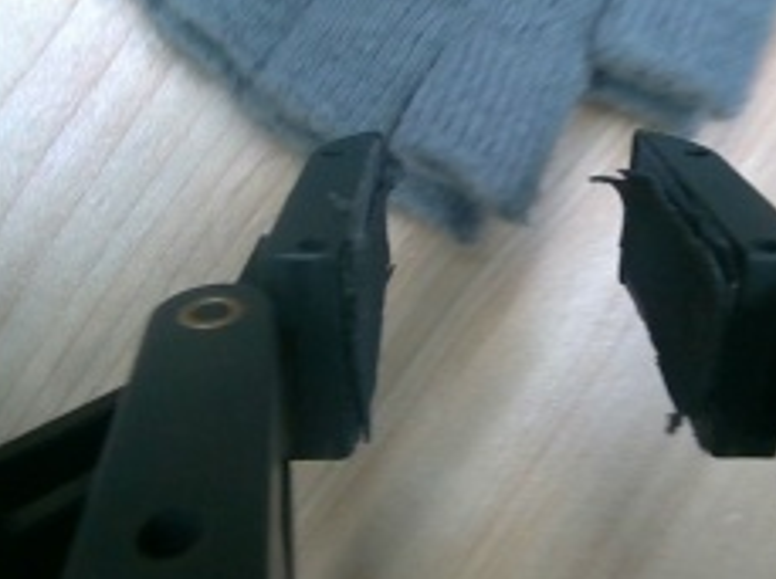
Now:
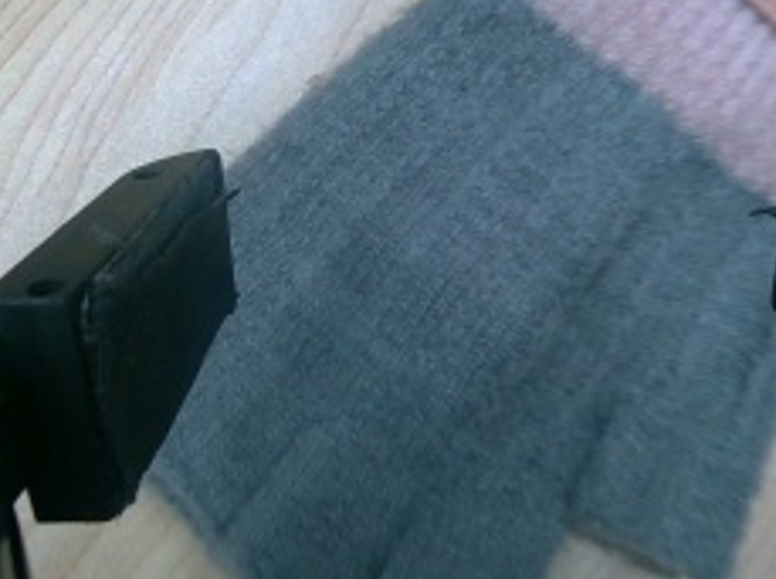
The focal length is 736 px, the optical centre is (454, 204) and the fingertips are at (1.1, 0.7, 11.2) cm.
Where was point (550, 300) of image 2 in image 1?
out of view
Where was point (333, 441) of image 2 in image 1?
out of view
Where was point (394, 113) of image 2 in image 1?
out of view
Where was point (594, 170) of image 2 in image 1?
out of view
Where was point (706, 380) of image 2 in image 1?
out of view
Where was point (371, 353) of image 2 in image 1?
out of view
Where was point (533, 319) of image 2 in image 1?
out of view
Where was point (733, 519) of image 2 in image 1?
[745, 54]
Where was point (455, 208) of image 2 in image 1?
out of view
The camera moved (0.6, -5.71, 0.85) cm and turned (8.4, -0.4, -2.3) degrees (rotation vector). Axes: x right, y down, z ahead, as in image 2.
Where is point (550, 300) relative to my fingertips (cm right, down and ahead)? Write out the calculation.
In image 1: out of view, so can't triangulate
Estimated depth ≈ 13.2 cm
Right of the camera = (x - centre x) * depth / focal length = (550 - 454) * 13.2 / 736 = 1.7 cm
Down from the camera = (y - centre y) * depth / focal length = (300 - 204) * 13.2 / 736 = 1.7 cm
From the fingertips = (right, down, depth) - fingertips = (1.7, 1.7, 13.2) - (1.1, 0.7, 11.2) = (0.6, 1.0, 2.0) cm
Would the fingertips close on that exact spot? no
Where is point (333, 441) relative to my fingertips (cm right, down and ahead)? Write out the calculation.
In image 1: out of view, so can't triangulate
Estimated depth ≈ 12.4 cm
Right of the camera = (x - centre x) * depth / focal length = (333 - 454) * 12.4 / 736 = -2.0 cm
Down from the camera = (y - centre y) * depth / focal length = (441 - 204) * 12.4 / 736 = 4.0 cm
From the fingertips = (right, down, depth) - fingertips = (-2.0, 4.0, 12.4) - (1.1, 0.7, 11.2) = (-3.1, 3.3, 1.2) cm
Would the fingertips close on that exact spot? no
